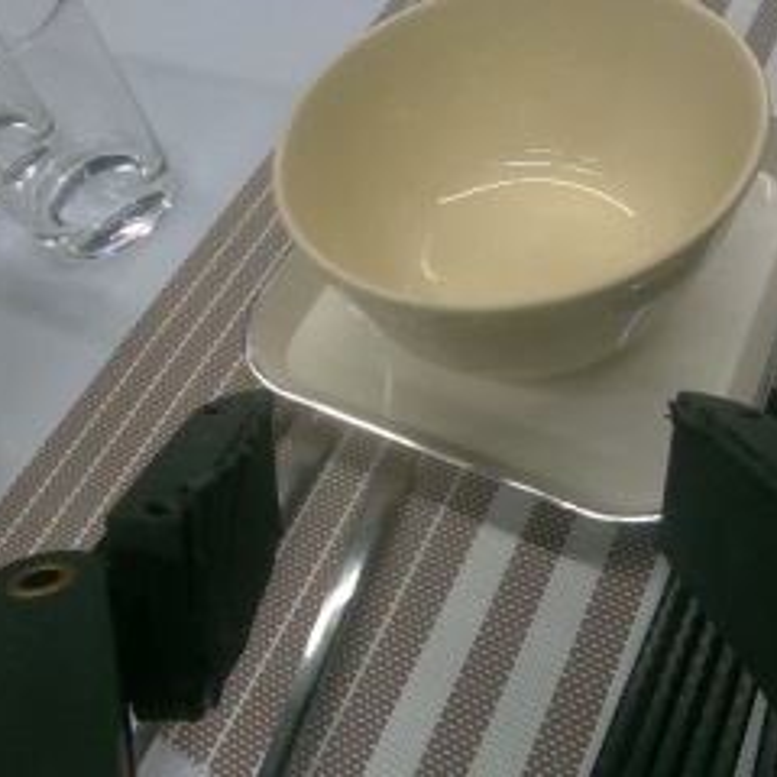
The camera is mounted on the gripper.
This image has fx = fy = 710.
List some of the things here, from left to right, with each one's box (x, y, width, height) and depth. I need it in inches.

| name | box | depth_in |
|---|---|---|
| silver metal utensil | [259, 447, 159, 330] | 8.1 |
| cream bowl | [272, 0, 499, 379] | 9.1 |

